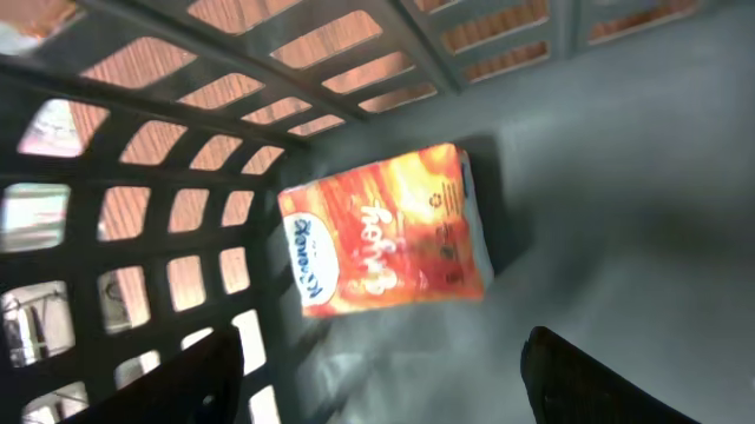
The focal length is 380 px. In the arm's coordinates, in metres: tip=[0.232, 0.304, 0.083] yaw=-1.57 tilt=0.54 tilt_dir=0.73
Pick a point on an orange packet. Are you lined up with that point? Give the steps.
Orange packet: pixel (387, 230)
Spot straight below the gripper: (417, 306)
Gap right in the picture ≈ -0.011 m
Gap up in the picture ≈ 0.025 m
Picture right, in the arm's axes = (cos(yaw), sin(yaw)) = (cos(-1.57), sin(-1.57)) = (0.001, -1.000)
Picture up, in the arm's axes = (-sin(yaw), cos(yaw)) = (1.000, 0.001)
Move = gap right · picture right + gap up · picture up = -0.011 · (0.001, -1.000) + 0.025 · (1.000, 0.001) = (0.025, 0.011) m
Goal = tip + move = (0.232, 0.304) + (0.025, 0.011) = (0.257, 0.315) m
Length of the move = √(0.025² + 0.011²) = 0.027 m
Lined up (within 0.02 m)? 0.027 ≥ 0.02, so no
